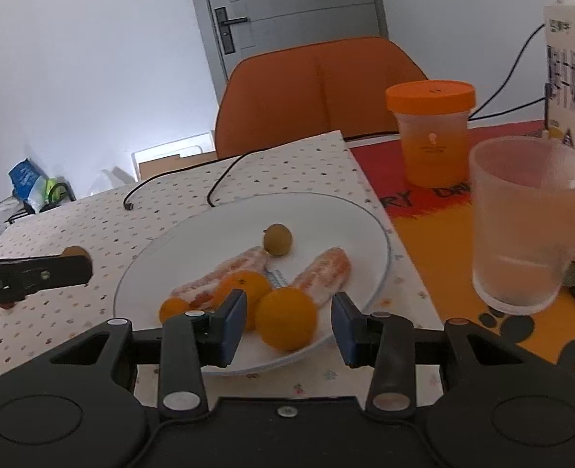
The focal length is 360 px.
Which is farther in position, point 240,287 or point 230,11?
point 230,11

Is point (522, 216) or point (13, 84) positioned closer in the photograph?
point (522, 216)

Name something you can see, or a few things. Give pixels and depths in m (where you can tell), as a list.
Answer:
- small brown fruit (277, 239): 0.301 m
- small orange fruit (174, 309)

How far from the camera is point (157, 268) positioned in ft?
0.961

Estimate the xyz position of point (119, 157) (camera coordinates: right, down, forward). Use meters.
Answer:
(-0.912, -0.401, 1.761)

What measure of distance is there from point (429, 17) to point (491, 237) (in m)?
1.234

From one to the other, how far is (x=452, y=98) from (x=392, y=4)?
1.393 m

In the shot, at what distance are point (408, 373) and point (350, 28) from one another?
1770mm

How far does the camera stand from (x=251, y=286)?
229 millimetres

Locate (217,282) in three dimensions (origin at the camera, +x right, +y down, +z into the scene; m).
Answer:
(-0.052, 0.036, 0.262)

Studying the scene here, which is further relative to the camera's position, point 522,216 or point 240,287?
point 240,287

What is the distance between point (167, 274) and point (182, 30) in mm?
1599

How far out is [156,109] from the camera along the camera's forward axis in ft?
5.427

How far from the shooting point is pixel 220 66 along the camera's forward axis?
1.557 meters

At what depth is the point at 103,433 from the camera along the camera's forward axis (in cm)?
4.5

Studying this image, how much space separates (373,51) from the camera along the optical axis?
27.24 inches

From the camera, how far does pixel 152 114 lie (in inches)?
65.59

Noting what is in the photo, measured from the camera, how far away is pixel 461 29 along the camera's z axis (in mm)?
885
